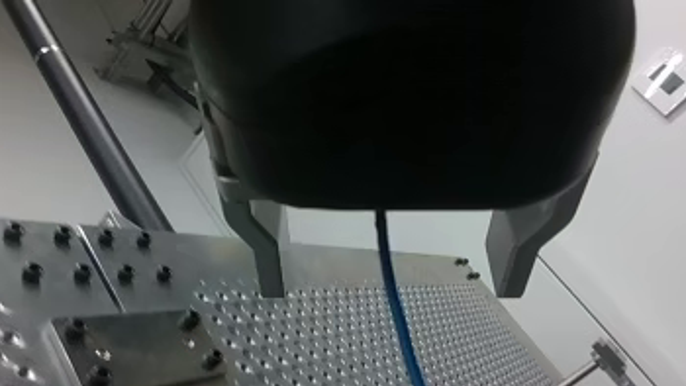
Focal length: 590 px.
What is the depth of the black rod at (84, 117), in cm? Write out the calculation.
Actual size ≈ 2.7 cm
Edges: (71, 125), (98, 109)
Size in pixels = √((98 − 71)² + (125 − 109)²) = 31 px
Depth = focal length × actual size ÷ size in pixels = 590 × 2.7 ÷ 31 = 51.4 cm
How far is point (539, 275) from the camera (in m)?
1.37
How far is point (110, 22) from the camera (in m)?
2.18
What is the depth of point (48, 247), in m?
0.34
